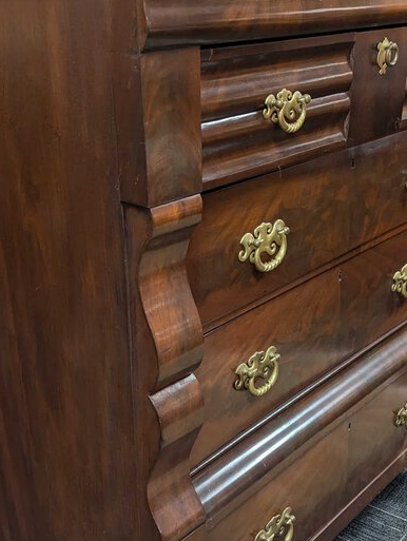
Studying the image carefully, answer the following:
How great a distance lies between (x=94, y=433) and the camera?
1.15 metres

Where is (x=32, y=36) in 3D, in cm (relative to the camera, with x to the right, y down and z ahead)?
(-22, -29, 100)

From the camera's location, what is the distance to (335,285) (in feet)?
4.73

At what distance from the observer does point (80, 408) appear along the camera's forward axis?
3.79 ft

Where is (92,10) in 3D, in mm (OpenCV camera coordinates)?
(-127, -297, 908)

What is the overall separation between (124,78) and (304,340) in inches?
26.1

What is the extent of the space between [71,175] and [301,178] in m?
0.41

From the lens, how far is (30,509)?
1349 mm

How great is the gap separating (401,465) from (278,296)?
78 centimetres

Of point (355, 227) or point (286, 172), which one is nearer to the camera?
point (286, 172)

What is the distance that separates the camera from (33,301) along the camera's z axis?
3.84 feet

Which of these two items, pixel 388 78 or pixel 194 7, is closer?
pixel 194 7

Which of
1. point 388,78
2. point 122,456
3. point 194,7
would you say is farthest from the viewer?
point 388,78

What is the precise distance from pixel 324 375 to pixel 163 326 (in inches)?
22.9

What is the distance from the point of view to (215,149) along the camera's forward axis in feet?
3.40

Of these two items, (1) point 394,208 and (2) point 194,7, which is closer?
(2) point 194,7

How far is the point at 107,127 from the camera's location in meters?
0.95

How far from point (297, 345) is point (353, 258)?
0.22 meters

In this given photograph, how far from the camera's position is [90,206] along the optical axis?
3.32 ft

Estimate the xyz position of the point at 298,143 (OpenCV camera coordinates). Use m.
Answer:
(0.15, -0.19, 1.19)

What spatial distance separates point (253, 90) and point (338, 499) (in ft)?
3.10

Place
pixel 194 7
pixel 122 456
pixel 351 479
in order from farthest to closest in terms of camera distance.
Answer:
pixel 351 479, pixel 122 456, pixel 194 7

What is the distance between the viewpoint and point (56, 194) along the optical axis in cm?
106
